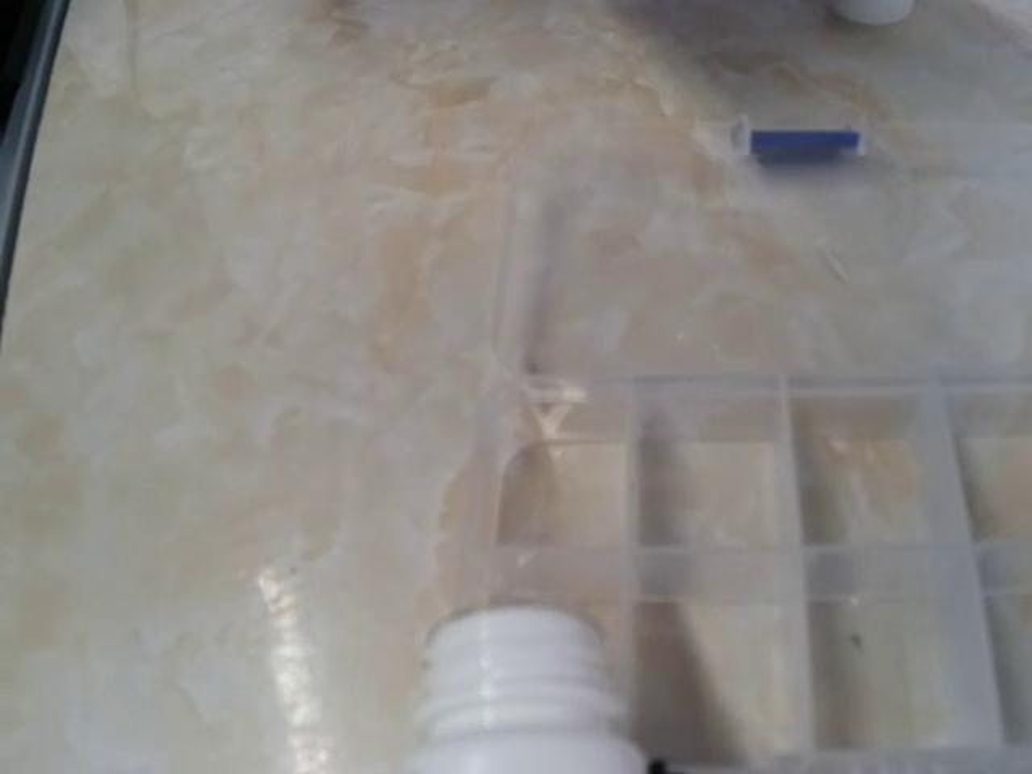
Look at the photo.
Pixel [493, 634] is 4 cm above the tabletop.
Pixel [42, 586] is 0 cm above the tabletop.
